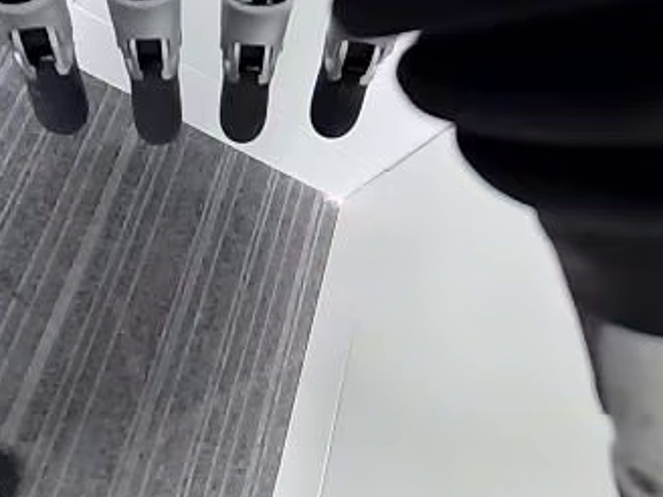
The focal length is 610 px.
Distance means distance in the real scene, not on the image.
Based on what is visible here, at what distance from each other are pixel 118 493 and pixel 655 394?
0.551m

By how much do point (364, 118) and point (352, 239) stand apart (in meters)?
0.150

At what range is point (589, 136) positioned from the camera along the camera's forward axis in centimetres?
7.4

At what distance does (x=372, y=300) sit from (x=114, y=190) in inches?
11.73

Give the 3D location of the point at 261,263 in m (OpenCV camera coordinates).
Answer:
(-0.083, 0.016, 0.712)

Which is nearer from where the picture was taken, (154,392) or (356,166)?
(154,392)

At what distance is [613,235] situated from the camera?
9.4cm

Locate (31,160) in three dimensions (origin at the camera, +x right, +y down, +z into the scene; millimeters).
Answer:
(-313, -92, 600)

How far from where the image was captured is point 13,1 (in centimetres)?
10.2

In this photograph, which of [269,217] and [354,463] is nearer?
[354,463]

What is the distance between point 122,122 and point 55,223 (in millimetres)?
144

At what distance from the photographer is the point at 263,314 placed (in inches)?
27.40

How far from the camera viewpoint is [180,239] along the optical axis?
26.21 inches

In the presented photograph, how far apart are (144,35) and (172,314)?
1.731ft

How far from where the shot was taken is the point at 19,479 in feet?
1.715

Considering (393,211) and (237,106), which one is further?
(393,211)

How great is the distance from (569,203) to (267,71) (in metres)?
0.098

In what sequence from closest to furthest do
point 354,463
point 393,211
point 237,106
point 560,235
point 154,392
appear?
point 560,235, point 237,106, point 354,463, point 154,392, point 393,211

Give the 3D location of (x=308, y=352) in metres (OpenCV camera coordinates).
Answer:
(-0.029, 0.117, 0.711)

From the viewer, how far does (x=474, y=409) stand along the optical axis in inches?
17.92

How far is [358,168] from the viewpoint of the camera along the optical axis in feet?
2.388

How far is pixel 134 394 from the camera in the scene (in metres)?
0.595

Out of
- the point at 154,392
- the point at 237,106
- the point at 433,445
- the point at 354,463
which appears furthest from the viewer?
the point at 154,392
